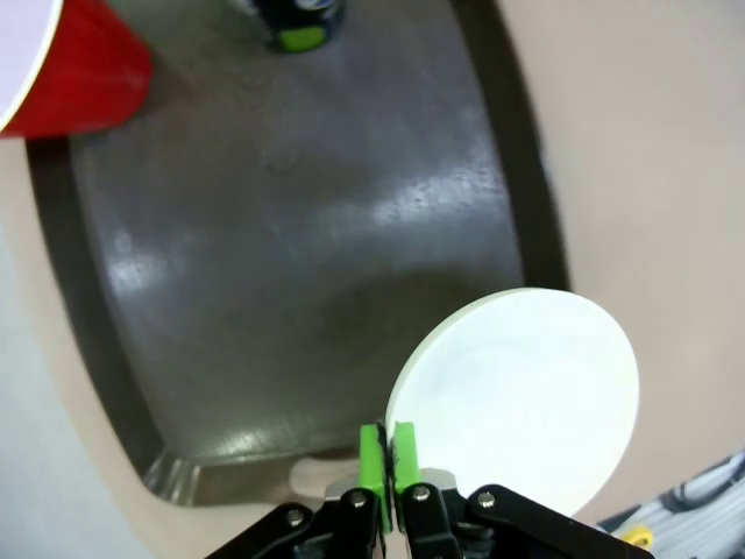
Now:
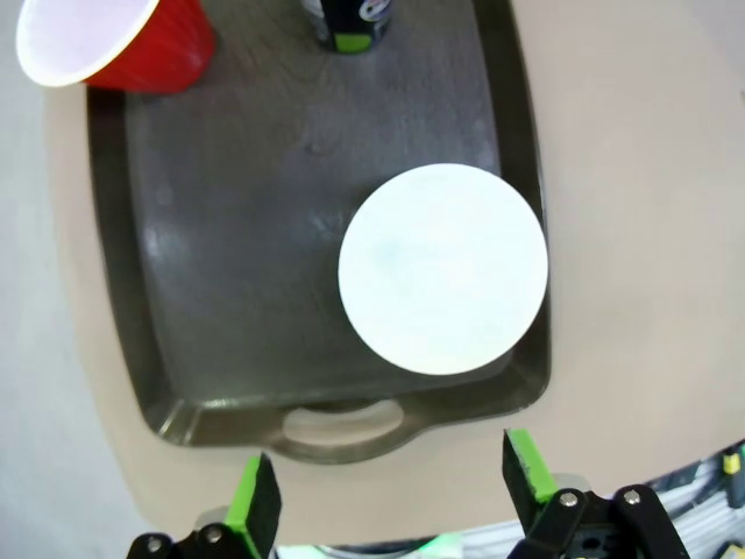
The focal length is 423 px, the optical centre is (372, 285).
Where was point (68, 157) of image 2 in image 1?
[22, 212]
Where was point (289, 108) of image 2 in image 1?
[242, 124]
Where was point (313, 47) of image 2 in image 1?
[260, 50]
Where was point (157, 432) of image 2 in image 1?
[158, 494]
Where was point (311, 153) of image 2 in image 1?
[274, 171]
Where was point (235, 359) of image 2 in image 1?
[226, 411]
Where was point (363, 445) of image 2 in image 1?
hidden
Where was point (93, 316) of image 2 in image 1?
[74, 377]
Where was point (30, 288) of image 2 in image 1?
[9, 353]
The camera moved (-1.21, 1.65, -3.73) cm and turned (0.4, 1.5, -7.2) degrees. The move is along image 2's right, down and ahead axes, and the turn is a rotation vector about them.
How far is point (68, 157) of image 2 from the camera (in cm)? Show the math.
In image 1: (22, 212)
Lens distortion: too large to triangulate
Depth: about 25.1 cm
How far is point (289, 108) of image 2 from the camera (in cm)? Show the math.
In image 1: (242, 124)
Lens distortion: too large to triangulate
Depth: about 24.8 cm
